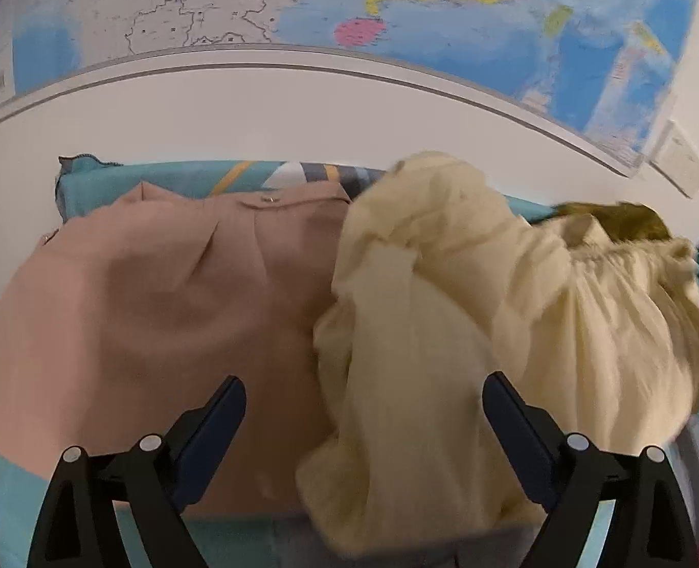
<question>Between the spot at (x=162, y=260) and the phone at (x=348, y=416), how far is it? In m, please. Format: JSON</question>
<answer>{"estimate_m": null}</answer>
